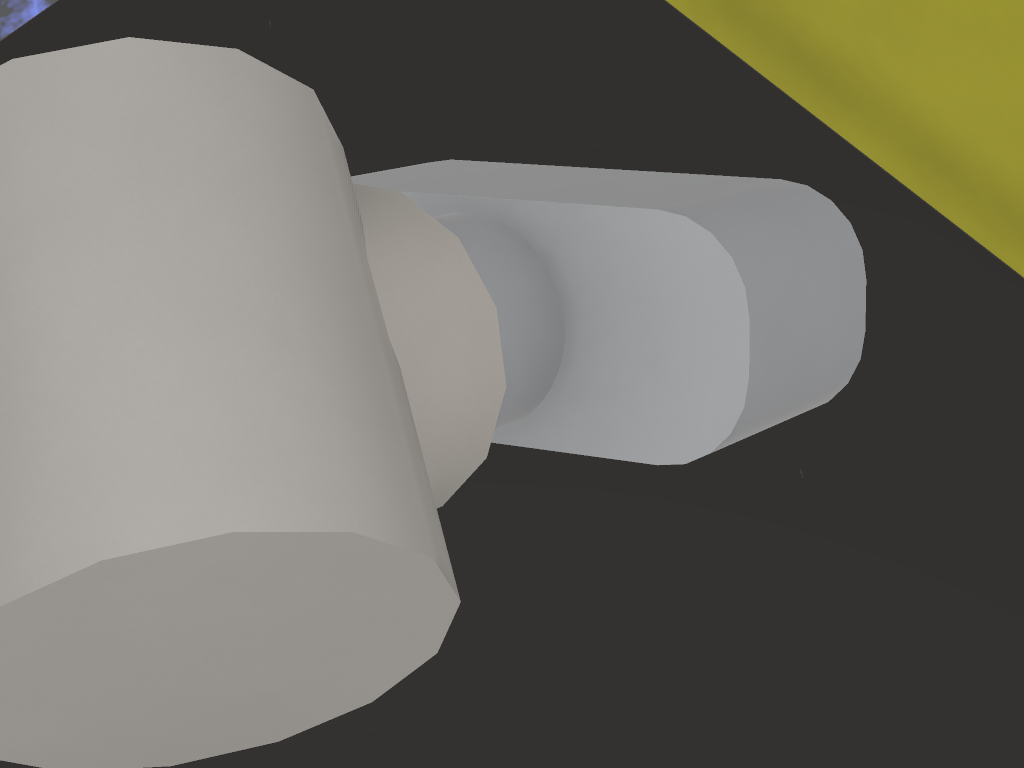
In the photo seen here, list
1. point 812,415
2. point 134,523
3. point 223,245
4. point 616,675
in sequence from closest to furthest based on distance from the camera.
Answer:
point 134,523 < point 223,245 < point 616,675 < point 812,415

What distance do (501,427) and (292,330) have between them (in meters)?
0.129

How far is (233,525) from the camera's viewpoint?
1.291 ft

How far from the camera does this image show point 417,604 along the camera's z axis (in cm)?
43.6

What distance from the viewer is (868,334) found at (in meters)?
1.114

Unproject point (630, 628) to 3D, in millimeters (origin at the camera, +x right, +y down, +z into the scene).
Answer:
(53, 109, 1036)

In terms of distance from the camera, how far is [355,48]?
1.194 metres

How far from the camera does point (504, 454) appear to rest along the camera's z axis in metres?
1.078

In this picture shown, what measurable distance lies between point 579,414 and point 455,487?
50 millimetres

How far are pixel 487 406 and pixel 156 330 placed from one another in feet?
0.332

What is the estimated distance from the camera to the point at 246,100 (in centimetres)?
44.9

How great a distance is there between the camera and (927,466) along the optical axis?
3.541 feet

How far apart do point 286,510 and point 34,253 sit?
0.069 m

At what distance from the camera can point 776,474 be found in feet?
3.529

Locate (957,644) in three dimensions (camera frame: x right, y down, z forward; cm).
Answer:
(19.8, 11.6, 103.5)

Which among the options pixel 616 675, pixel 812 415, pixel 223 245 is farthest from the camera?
pixel 812 415

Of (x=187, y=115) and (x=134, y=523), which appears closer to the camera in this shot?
(x=134, y=523)

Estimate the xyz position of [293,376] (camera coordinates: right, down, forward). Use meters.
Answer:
(-0.039, -0.001, 0.417)

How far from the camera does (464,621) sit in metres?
1.036

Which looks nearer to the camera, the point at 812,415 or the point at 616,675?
the point at 616,675

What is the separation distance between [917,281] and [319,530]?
2.521 ft

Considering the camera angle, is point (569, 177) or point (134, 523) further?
point (569, 177)
